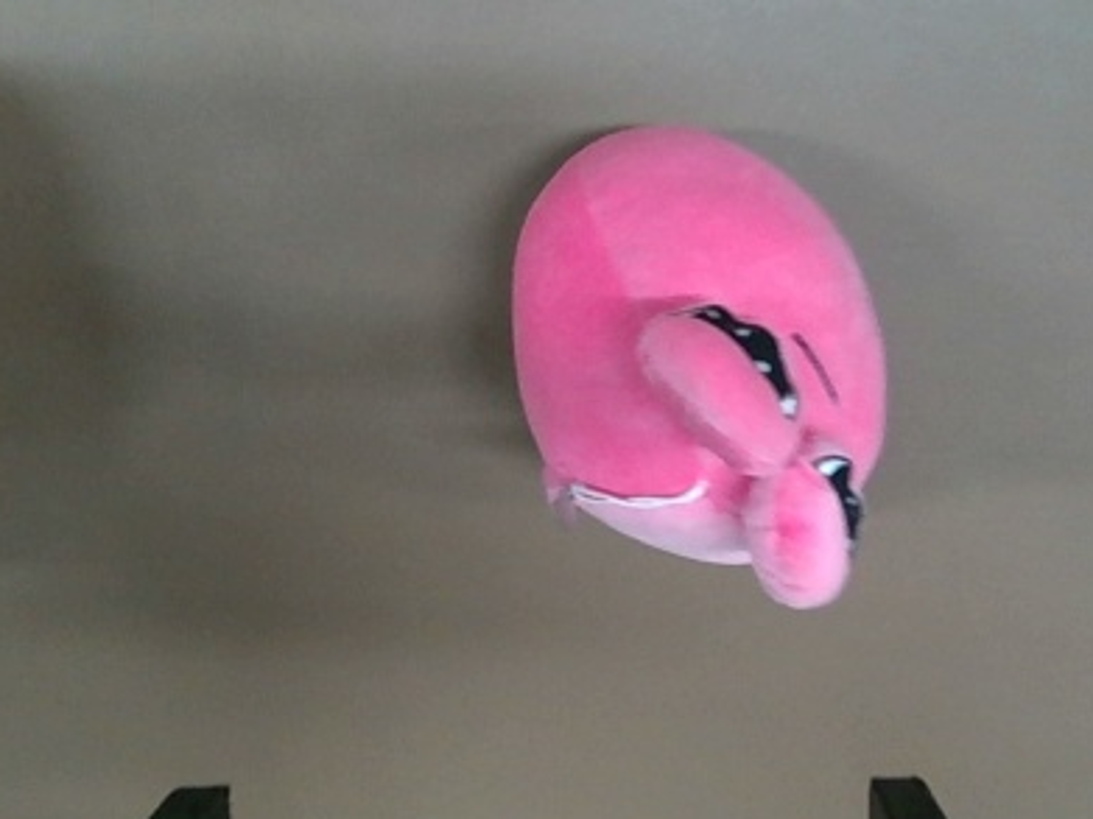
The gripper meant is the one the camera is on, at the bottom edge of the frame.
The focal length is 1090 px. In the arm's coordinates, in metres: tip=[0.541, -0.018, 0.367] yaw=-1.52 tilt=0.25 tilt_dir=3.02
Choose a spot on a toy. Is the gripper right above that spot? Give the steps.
Toy: pixel (686, 367)
Spot straight below the gripper: (615, 339)
Gap right in the image ~ 0.024 m
Gap up in the image ~ 0.007 m (measured parallel to the ground, though from here the point appears below the landing spot)
Image right, in the arm's axes = (cos(yaw), sin(yaw)) = (cos(-1.52), sin(-1.52)) = (0.051, -0.999)
Image up, in the arm's axes = (-sin(yaw), cos(yaw)) = (0.999, 0.051)
Move = gap right * image right + gap up * image up = 0.024 * (0.051, -0.999) + 0.007 * (0.999, 0.051) = (0.008, -0.024) m
Goal = tip + move = (0.541, -0.018) + (0.008, -0.024) = (0.549, -0.042) m
Length of the move = sqrt(0.008**2 + (-0.024)**2) = 0.025 m
Lined up (within 0.02 m)? 0.025 >= 0.02, so no
